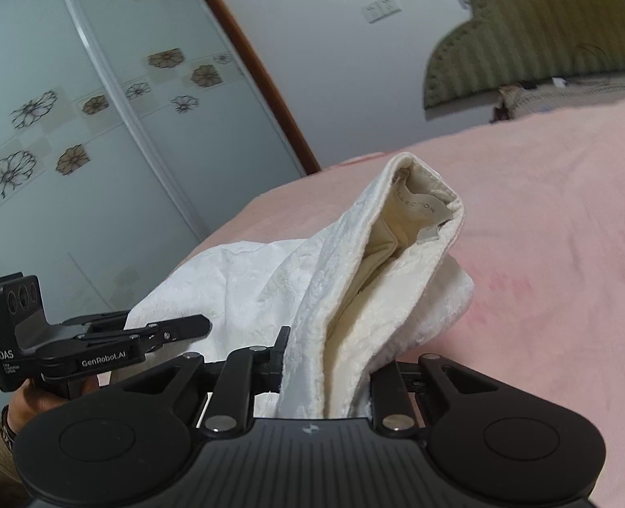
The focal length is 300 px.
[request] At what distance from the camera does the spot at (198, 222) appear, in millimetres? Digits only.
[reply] 1161
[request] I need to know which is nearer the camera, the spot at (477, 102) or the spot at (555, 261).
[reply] spot at (555, 261)
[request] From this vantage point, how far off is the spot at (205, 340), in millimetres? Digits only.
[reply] 223
